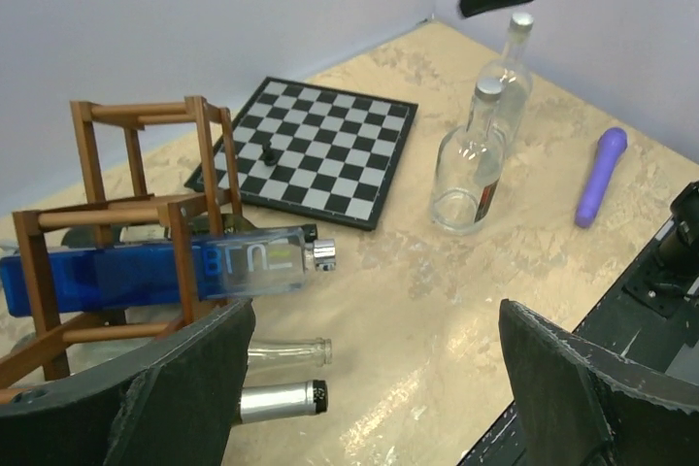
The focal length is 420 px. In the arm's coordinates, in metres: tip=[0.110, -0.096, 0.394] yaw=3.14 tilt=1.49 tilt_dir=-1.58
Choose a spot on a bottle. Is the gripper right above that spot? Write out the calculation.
Bottle: at (470, 150)
Where the gripper would land: below the image
Gap right in the image ≈ 0.114 m
Gap up in the image ≈ 0.347 m
Image right, in the arm's axes = (cos(yaw), sin(yaw)) = (cos(3.14), sin(3.14)) = (-1.000, 0.002)
Image up, in the arm's axes = (-sin(yaw), cos(yaw)) = (-0.002, -1.000)
Move = gap right · image right + gap up · image up = 0.114 · (-1.000, 0.002) + 0.347 · (-0.002, -1.000) = (-0.115, -0.347) m
Goal = tip + move = (0.110, -0.096) + (-0.115, -0.347) = (-0.005, -0.443) m
Distance to move = √((-0.115)² + (-0.347)²) = 0.366 m
Lined up (within 0.02 m)? 0.366 ≥ 0.02, so no
